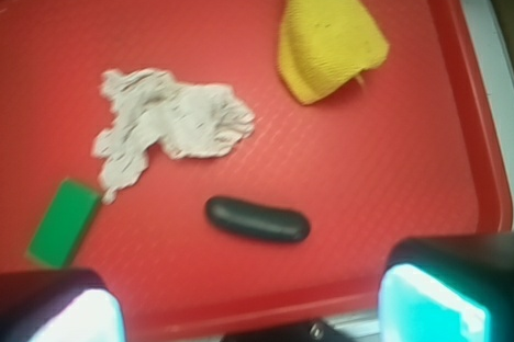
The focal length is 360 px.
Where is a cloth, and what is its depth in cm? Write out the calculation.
Position in the image: (196, 121)
Endpoints: (94, 142), (228, 86)
Size in the image = sqrt((228 - 94)**2 + (142 - 86)**2) = 145 px
Real size ~ 10.8 cm
Distance from the camera = focal length * real size / size in the image = 360 * 10.8 / 145 = 26.8 cm
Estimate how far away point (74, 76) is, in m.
0.274
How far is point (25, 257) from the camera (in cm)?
25.7
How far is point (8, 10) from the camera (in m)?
0.282
